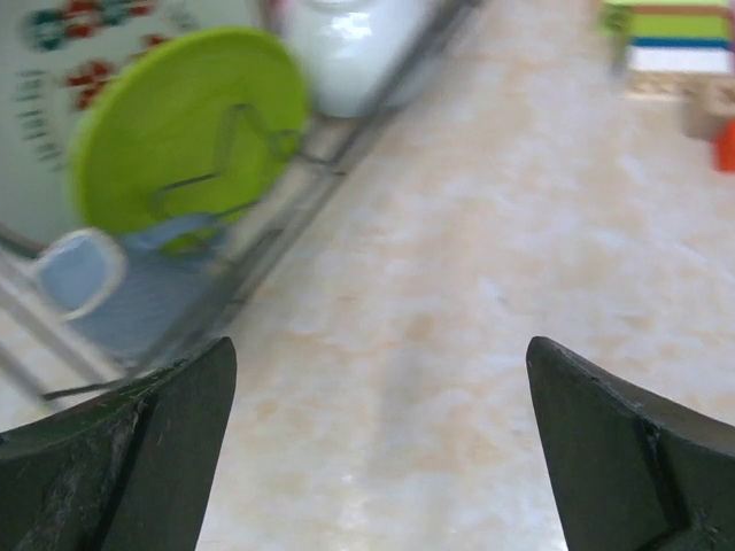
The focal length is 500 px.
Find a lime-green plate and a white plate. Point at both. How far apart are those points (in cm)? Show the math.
Lime-green plate: pixel (167, 132), depth ≈ 25.6 cm
White plate: pixel (21, 56), depth ≈ 22.9 cm
Gap in the image plane ≈ 6.3 cm
Depth gap = 25.6 - 22.9 = 2.7 cm
Total distance = √(gap in the image plane² + depth gap²) = √(6.3² + 2.7²) = 6.9 cm
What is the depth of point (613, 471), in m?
0.092
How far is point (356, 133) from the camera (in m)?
0.373
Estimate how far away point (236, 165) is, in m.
0.300
